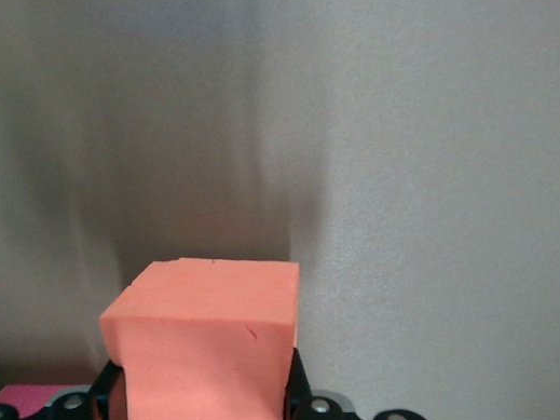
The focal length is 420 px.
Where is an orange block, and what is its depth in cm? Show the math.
Location: (201, 330)
Edge pixels: (120, 365), (289, 371)
Apparent span = √((289 − 120)² + (371 − 365)²) = 169 px
Real span ≈ 5.5 cm
Distance from the camera = focal length × real span ÷ apparent span = 420 × 5.5 ÷ 169 = 13.7 cm
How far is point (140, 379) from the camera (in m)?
0.135
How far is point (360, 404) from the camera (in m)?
0.203
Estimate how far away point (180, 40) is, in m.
0.167
